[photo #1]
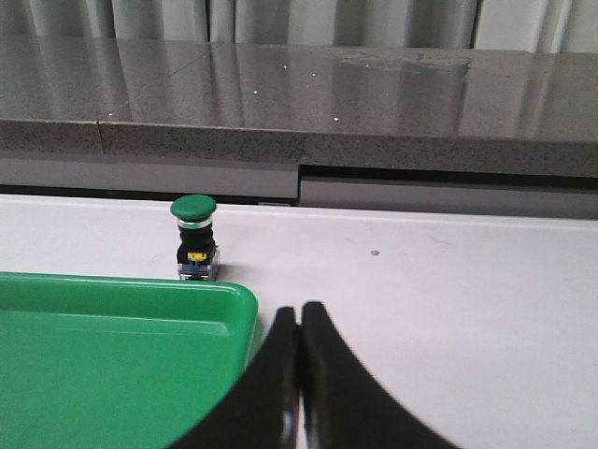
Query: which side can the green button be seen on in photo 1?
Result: Left.
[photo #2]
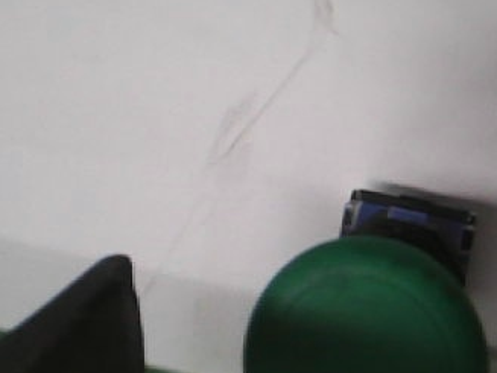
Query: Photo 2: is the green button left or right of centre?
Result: Right.
